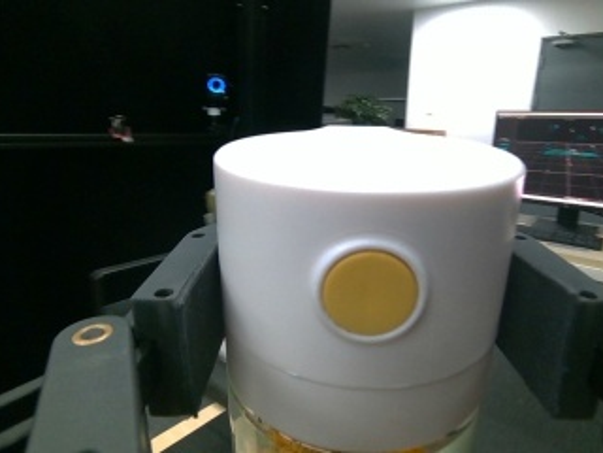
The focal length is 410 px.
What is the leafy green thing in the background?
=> A plant
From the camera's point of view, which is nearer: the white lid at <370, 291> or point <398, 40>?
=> The white lid at <370, 291>
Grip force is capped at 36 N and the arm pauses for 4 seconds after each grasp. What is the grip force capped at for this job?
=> The grip force is capped at 36 N.
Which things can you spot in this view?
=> I can see a container with a white top, dark gripper fingers, a monitor, a green plant and a glowing blue ring.
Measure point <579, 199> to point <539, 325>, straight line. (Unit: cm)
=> 172.0cm
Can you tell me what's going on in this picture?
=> A dark gripper has its fingers on either side of a white-topped container in a dimly lit room with a screen in the background.
